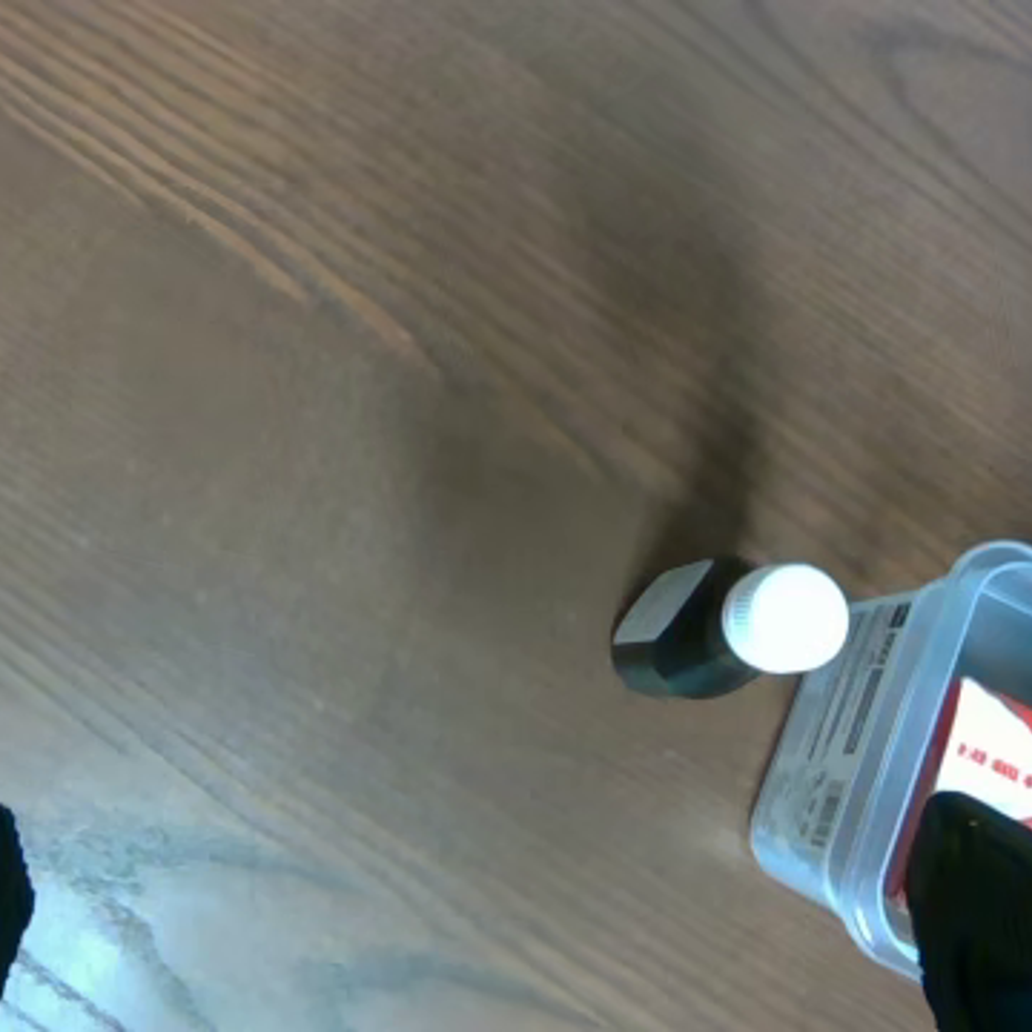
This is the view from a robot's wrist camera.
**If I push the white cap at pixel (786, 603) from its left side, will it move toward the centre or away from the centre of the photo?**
away from the centre

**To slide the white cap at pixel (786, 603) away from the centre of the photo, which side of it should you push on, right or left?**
left

